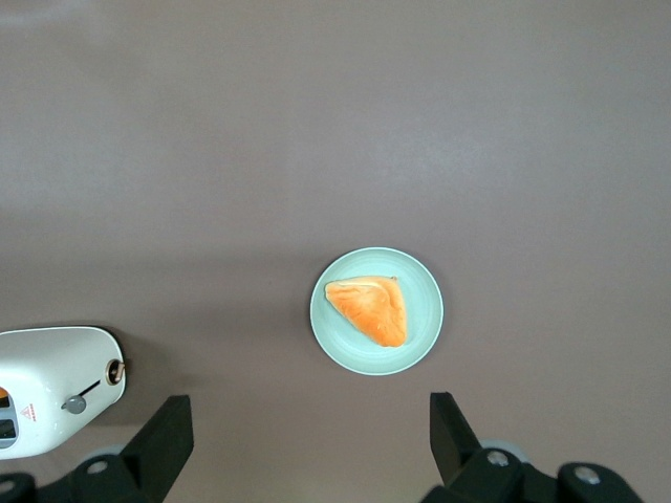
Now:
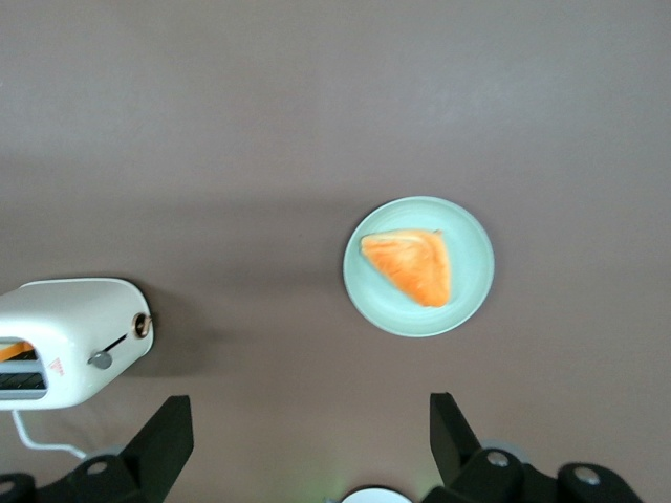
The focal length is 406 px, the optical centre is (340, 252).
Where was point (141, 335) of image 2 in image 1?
[113, 381]
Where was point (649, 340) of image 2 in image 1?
[583, 371]
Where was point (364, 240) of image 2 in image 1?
[328, 286]
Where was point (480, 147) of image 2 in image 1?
[427, 204]
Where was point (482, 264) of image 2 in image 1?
[434, 306]
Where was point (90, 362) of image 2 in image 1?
[64, 407]
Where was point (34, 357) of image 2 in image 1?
[7, 404]
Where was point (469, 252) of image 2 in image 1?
[421, 295]
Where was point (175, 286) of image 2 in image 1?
[150, 333]
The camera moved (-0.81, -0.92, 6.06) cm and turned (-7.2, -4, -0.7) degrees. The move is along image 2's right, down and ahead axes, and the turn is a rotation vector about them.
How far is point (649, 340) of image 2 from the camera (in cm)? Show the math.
Match in image 1: (583, 371)
Lens distortion: small
Without the rotation = (583, 371) rotated by (7.2, 4, 0.7) degrees = (614, 324)
Shift in x = 614 - 649 = -35 px
Pixels from centre = 614 - 340 = 274 px
Depth = (focal length * move right - pixels from centre * move ahead) / shift = (406 * (-0.81) - 274 * 6.06) / (-35) = (-328.86 - 1660.44) / (-35) = -1989.3 / (-35) = 56.8 cm
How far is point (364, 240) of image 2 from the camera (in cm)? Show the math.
Match in image 1: (328, 286)
Lens distortion: small
Without the rotation = (328, 286) rotated by (7.2, 4, 0.7) degrees = (356, 235)
Shift in x = 356 - 364 = -8 px, too small to triangulate
Depth by eye ≈ 55.2 cm
